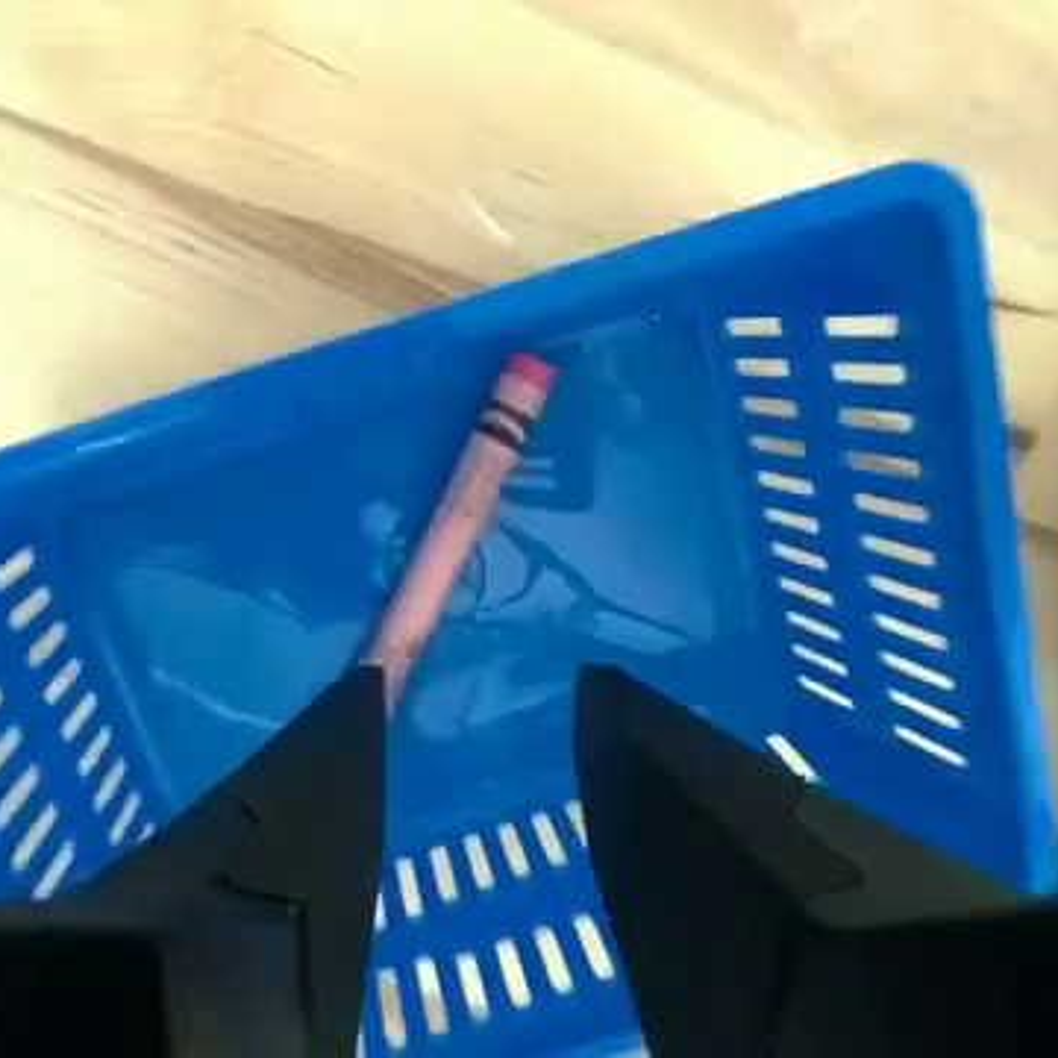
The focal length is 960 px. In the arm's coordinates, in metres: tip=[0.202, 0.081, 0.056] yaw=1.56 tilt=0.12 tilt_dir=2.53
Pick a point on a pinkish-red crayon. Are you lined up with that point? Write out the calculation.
Pinkish-red crayon: at (451, 536)
Where the gripper would land: (443, 551)
Gap right in the image ≈ 0.002 m
Gap up in the image ≈ 0.003 m
Image right, in the arm's axes = (cos(yaw), sin(yaw)) = (cos(1.56), sin(1.56)) = (0.011, 1.000)
Image up, in the arm's axes = (-sin(yaw), cos(yaw)) = (-1.000, 0.011)
Move = gap right × image right + gap up × image up = 0.002 × (0.011, 1.000) + 0.003 × (-1.000, 0.011) = (-0.003, 0.002) m
Goal = tip + move = (0.202, 0.081) + (-0.003, 0.002) = (0.199, 0.083) m
Length of the move = √((-0.003)² + 0.002²) = 0.004 m
Lined up (within 0.02 m)? 0.004 < 0.02, so yes
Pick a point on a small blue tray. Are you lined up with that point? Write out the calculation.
Small blue tray: at (877, 559)
Where the gripper would land: (443, 551)
Gap right in the image ≈ 0.064 m
Gap up in the image ≈ 0.006 m
Image right, in the arm's axes = (cos(yaw), sin(yaw)) = (cos(1.56), sin(1.56)) = (0.011, 1.000)
Image up, in the arm's axes = (-sin(yaw), cos(yaw)) = (-1.000, 0.011)
Move = gap right × image right + gap up × image up = 0.064 × (0.011, 1.000) + 0.006 × (-1.000, 0.011) = (-0.005, 0.064) m
Goal = tip + move = (0.202, 0.081) + (-0.005, 0.064) = (0.197, 0.145) m
Length of the move = √((-0.005)² + 0.064²) = 0.064 m
Lined up (within 0.02 m)? 0.064 ≥ 0.02, so no
